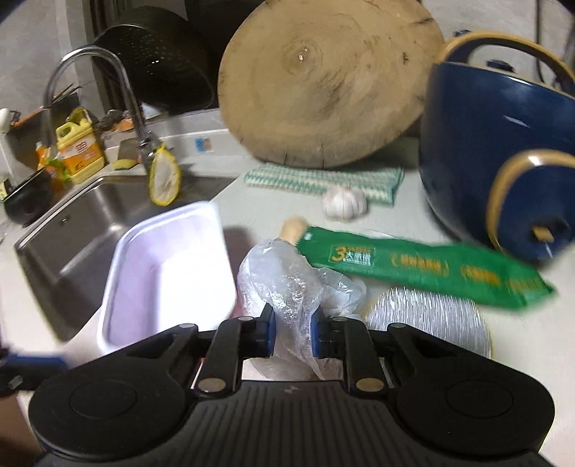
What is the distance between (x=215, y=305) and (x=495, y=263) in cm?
24.6

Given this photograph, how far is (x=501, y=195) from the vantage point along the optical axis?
15.0 cm

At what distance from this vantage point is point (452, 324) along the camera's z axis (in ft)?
0.55

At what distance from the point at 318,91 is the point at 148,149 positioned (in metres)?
0.38

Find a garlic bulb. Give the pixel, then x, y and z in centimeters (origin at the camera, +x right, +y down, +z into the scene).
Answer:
(345,206), at (6.1, -4.0, 29.8)

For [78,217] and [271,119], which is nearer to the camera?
[271,119]

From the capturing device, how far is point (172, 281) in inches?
10.52

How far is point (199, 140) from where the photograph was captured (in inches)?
22.29

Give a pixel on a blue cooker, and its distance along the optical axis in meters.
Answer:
(503,151), 0.140 meters

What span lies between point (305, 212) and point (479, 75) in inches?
9.92

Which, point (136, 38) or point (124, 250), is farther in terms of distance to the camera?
point (136, 38)

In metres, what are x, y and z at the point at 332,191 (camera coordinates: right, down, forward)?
(0.048, -0.060, 0.307)

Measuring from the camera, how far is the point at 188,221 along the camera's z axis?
0.28 m

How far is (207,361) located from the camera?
65 mm

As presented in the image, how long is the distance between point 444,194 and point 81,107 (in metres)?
1.06

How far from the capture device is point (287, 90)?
364 mm

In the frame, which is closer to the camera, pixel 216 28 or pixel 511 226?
pixel 511 226

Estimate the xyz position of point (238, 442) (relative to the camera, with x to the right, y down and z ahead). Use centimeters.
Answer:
(-1.0, 3.7, 3.8)

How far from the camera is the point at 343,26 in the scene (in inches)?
10.92

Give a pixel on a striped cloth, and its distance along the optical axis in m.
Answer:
[323,179], 0.367 m

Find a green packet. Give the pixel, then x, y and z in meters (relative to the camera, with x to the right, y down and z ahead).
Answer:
(423,269), at (0.097, 0.020, 0.179)

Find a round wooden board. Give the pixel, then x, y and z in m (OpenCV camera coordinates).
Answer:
(323,79), at (0.046, -0.230, 0.328)

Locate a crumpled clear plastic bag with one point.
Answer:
[291, 283]
